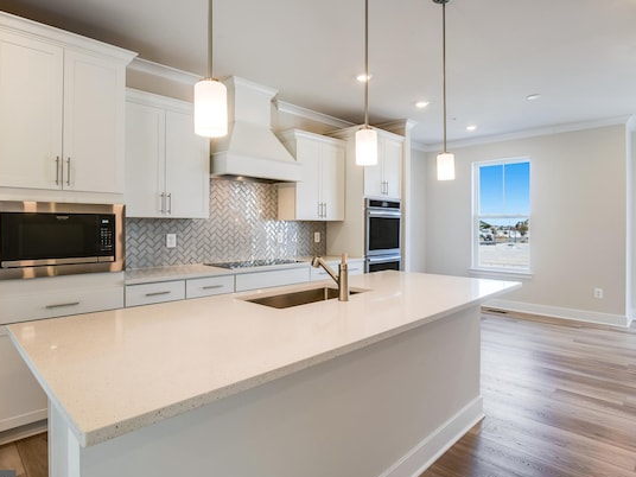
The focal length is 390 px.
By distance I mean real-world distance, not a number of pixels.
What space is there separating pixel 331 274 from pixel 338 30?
5.48 feet

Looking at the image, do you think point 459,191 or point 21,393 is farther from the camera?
point 459,191

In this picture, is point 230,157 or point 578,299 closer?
point 230,157

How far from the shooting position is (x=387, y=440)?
1.87 meters

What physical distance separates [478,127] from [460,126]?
0.89 feet

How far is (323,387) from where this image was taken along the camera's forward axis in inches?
60.8

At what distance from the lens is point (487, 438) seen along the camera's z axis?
2.40 m

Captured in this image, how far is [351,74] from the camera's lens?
11.2ft

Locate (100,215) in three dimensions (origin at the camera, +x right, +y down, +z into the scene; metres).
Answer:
(-1.41, -0.15, 2.52)

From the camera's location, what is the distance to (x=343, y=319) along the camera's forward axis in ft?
5.25

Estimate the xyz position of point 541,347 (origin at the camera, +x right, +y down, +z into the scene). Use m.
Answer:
(2.34, 1.14, 4.12)

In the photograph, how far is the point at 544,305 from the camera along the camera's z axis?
18.1ft

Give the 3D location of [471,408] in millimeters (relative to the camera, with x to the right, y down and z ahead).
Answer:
(1002, 1111, 2554)

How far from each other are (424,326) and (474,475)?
31.7 inches

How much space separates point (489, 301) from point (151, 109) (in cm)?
540

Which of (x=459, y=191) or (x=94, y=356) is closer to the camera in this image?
(x=94, y=356)

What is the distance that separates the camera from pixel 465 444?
2.33m

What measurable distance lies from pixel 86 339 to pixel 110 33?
91.5 inches

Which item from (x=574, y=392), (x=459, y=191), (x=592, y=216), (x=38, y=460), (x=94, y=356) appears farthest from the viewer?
(x=459, y=191)

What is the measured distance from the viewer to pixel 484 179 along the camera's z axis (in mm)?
6135

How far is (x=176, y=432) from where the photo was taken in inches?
43.6

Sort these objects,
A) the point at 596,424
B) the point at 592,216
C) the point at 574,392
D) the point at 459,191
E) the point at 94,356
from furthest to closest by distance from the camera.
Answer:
1. the point at 459,191
2. the point at 592,216
3. the point at 574,392
4. the point at 596,424
5. the point at 94,356

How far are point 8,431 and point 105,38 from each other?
2.63m
